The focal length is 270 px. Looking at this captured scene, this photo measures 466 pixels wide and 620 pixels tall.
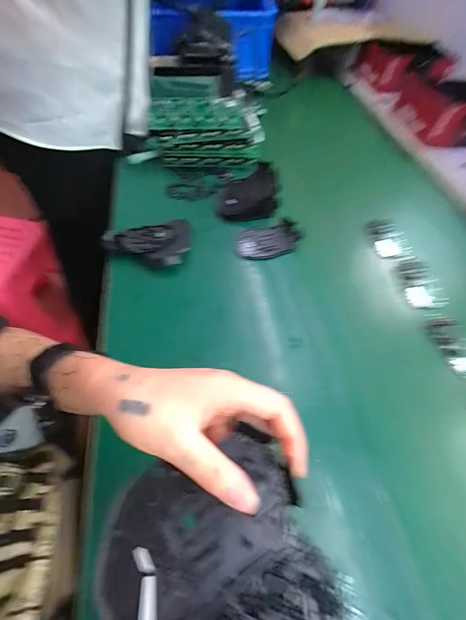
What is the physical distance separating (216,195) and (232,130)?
14.1cm

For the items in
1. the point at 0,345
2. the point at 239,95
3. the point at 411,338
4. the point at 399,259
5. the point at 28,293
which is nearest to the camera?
the point at 0,345

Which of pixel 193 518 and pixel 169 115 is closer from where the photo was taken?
pixel 193 518

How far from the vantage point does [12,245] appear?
31.64 inches

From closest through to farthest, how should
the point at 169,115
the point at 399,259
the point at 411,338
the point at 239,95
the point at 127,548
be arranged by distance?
1. the point at 127,548
2. the point at 411,338
3. the point at 399,259
4. the point at 169,115
5. the point at 239,95

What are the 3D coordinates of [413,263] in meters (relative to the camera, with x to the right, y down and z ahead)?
(0.302, -0.078, 0.447)

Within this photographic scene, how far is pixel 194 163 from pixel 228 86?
0.973 ft

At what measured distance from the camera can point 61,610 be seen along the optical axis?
264 millimetres

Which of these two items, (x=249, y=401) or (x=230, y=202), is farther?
(x=230, y=202)

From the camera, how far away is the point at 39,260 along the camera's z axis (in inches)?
32.41

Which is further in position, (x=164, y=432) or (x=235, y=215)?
(x=235, y=215)

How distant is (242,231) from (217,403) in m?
0.355

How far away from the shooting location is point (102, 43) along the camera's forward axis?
491mm

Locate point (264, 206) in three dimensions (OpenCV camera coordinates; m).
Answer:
(0.055, -0.183, 0.470)

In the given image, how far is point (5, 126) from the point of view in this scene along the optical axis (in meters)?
0.460

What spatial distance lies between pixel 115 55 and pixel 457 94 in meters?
0.758

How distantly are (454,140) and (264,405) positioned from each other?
0.855 metres

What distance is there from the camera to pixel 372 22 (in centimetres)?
106.9

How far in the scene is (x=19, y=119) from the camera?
464mm

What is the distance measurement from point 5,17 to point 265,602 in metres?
0.769

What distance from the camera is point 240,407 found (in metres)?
0.173

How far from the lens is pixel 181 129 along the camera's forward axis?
20.87 inches

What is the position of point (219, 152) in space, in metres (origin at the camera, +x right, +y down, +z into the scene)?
(-0.028, -0.330, 0.558)
